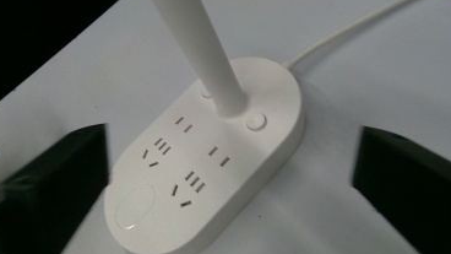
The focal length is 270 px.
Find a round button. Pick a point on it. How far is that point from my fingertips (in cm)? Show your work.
Where the fingertips would meet: pixel (224, 129), depth ~ 11.2 cm
Round button: pixel (134, 209), depth ~ 19.3 cm
Ahead = object depth - fingertip depth = 19.3 - 11.2 = 8.1 cm
Right of the fingertips ~ -5.9 cm
Down from the fingertips ~ 6.3 cm
Straight-line distance = sqrt(ahead**2 + right**2 + down**2) = sqrt(8.1**2 + (-5.9)**2 + 6.3**2) = 11.8 cm
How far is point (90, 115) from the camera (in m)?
0.32
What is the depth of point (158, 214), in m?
0.18
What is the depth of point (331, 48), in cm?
23.9
